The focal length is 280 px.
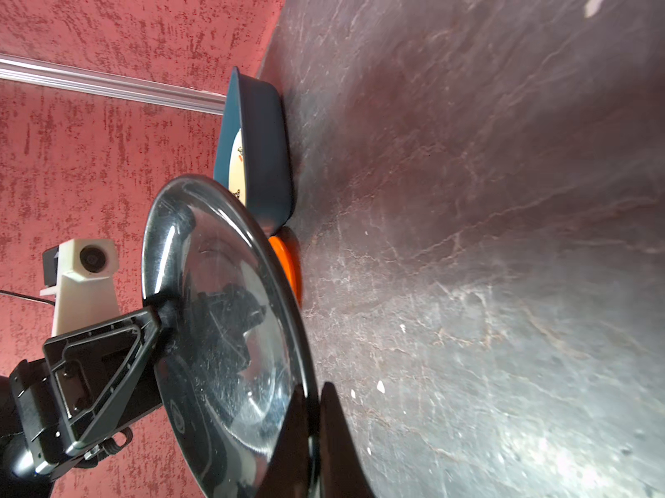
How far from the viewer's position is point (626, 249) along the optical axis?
0.371 feet

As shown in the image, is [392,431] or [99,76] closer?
[392,431]

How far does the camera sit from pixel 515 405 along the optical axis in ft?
0.488

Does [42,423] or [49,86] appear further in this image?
[49,86]

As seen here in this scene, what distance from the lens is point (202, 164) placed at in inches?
27.21

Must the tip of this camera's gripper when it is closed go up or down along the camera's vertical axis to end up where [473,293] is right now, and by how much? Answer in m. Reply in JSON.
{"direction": "up", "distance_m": 0.025}

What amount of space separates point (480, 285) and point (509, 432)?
69mm

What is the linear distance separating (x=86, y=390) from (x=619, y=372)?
26.5cm

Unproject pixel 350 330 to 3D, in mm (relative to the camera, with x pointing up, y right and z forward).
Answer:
(-74, 16, 276)

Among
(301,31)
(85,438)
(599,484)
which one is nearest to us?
(599,484)

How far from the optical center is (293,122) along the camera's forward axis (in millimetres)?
391

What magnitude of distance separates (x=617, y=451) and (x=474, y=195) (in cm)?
11.4

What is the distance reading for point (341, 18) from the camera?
0.275m

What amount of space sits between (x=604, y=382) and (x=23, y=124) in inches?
35.20

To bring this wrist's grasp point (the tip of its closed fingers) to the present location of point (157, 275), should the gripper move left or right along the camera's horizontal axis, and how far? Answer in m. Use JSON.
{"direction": "left", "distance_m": 0.103}

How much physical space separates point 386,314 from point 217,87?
2.252ft

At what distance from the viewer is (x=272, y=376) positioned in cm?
12.3

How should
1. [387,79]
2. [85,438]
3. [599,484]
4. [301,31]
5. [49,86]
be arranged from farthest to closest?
[49,86] > [301,31] > [387,79] > [85,438] > [599,484]

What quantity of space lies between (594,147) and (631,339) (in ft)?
0.227

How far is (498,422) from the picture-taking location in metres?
0.157

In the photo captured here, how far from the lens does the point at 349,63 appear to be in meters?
0.264

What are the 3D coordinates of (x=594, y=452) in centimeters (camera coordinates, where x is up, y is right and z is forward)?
(-7.6, 10.4, 12.4)

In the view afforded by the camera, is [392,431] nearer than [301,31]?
Yes

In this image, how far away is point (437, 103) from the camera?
18.2cm

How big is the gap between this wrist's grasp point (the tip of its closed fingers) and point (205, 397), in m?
0.100

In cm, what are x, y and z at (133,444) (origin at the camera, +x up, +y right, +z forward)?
(-40.5, -44.1, 59.2)

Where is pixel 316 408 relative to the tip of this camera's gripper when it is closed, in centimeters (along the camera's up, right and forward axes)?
(0.5, 0.4, -1.2)
